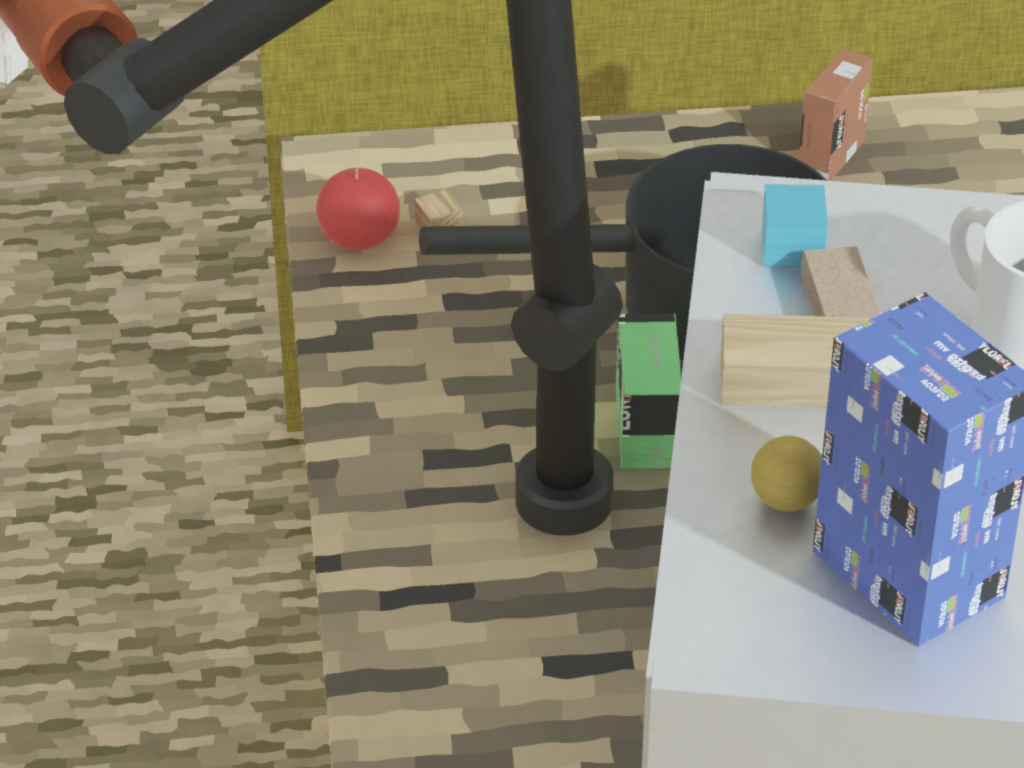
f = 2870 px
What is the true 3D distance from the block @ x=437, y=210 to the mug @ x=995, y=275? (in metres) Roughly is fine.

0.8

depth of the box @ x=837, y=283
(in metres) Roughly is fine.

1.7

The mug @ x=995, y=275 — depth? (in metres) Roughly is fine.

1.7

4 metres: is the block @ x=437, y=210 farther than that from the camera? (yes/no)

No

How far away from the viewer does the surface at x=273, y=627 sit? (in metres) Roughly is fine.

2.9

How much distance lies between the surface at x=551, y=447 and the box @ x=837, y=283, point to point? (in metres) Roughly is fine.

0.4

